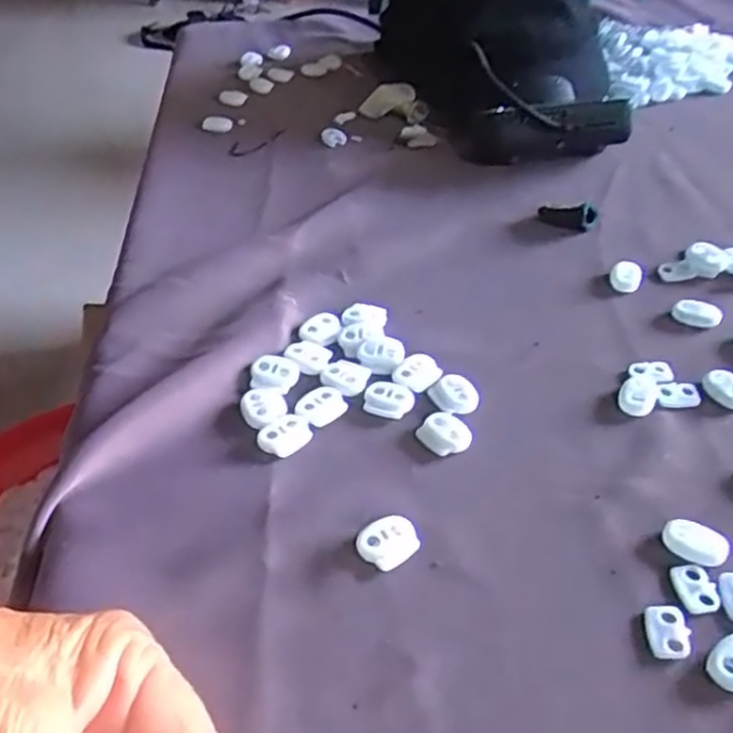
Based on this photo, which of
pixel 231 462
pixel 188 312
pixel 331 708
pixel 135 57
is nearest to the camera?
pixel 331 708

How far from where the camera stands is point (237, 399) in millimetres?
347

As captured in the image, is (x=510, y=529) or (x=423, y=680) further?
(x=510, y=529)

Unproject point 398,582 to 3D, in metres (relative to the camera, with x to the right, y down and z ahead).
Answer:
(0.011, 0.079, 0.272)

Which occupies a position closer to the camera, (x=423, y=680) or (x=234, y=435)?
(x=423, y=680)

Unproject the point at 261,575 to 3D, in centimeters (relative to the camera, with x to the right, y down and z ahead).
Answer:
(-3.9, 7.7, 27.6)

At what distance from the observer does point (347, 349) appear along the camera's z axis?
0.365 m

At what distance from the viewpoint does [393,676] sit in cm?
24.6

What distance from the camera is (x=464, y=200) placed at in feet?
1.546

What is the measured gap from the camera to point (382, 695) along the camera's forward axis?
242mm

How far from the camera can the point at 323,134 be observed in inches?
21.48

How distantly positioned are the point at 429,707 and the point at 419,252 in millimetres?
255

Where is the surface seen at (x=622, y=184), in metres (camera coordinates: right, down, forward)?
(0.162, -0.116, 0.474)

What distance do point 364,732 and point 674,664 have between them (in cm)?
10.3

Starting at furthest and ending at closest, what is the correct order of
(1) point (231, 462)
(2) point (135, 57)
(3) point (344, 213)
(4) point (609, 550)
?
(2) point (135, 57), (3) point (344, 213), (1) point (231, 462), (4) point (609, 550)

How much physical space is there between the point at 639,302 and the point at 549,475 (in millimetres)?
131

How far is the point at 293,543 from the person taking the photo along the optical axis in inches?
11.24

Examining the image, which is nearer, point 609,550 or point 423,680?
point 423,680

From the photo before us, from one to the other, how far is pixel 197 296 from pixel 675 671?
0.285m

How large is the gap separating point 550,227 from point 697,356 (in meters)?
0.125

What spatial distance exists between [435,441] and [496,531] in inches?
1.99

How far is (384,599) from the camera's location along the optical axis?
0.880 ft

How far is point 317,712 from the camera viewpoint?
0.781ft
